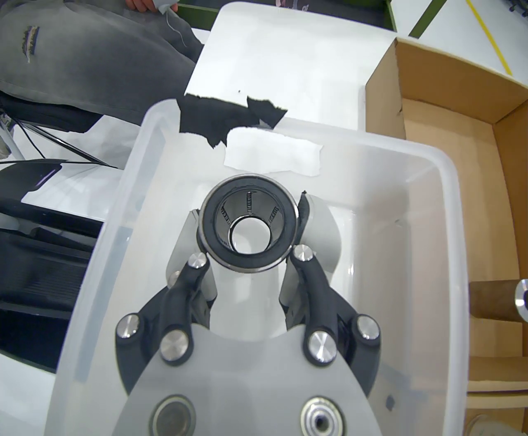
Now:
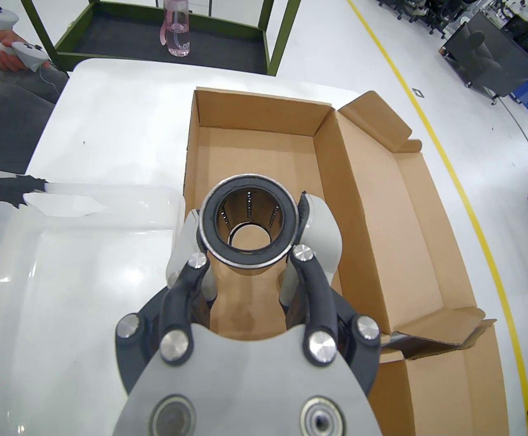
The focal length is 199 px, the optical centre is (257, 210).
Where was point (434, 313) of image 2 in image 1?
out of view
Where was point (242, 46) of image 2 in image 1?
[361, 14]
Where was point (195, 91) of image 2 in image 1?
[396, 43]
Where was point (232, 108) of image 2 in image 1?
[422, 71]
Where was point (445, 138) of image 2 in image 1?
out of view
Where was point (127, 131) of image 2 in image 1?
[284, 85]
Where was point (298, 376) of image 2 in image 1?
on the gripper
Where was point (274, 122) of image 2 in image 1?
[460, 98]
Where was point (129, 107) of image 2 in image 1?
[284, 58]
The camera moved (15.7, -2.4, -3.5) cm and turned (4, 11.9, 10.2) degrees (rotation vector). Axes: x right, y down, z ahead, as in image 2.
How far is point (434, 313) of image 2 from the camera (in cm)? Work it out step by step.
Match in image 1: out of view, so can't triangulate
Depth by eye ≈ 26.3 cm
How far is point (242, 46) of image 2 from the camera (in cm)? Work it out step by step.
Match in image 1: (361, 14)
Lens distortion: too large to triangulate
Depth by eye ≈ 74.5 cm
